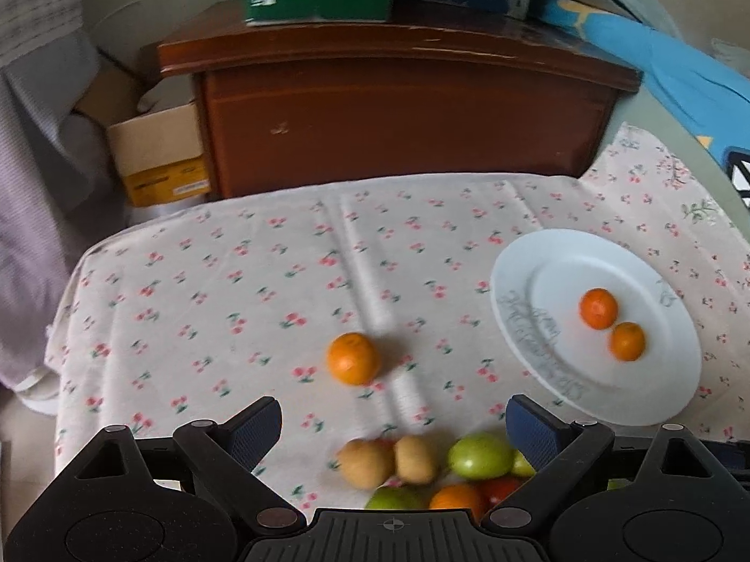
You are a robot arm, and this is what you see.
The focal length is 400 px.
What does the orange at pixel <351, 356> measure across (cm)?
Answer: 3.1cm.
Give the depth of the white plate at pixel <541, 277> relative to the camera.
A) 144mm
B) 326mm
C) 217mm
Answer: B
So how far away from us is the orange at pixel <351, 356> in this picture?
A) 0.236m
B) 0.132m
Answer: A
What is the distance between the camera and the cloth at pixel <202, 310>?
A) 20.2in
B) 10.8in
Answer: B
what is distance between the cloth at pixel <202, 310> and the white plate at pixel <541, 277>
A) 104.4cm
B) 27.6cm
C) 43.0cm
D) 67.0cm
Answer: B
